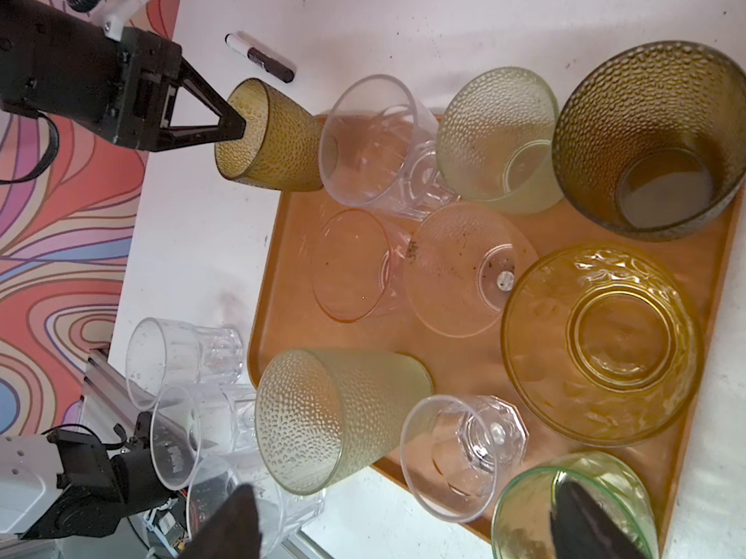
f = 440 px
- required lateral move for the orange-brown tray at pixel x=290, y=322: left
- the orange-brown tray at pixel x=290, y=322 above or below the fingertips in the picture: above
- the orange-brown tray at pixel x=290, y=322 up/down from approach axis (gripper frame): down: 17 centimetres
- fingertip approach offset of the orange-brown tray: 31 centimetres
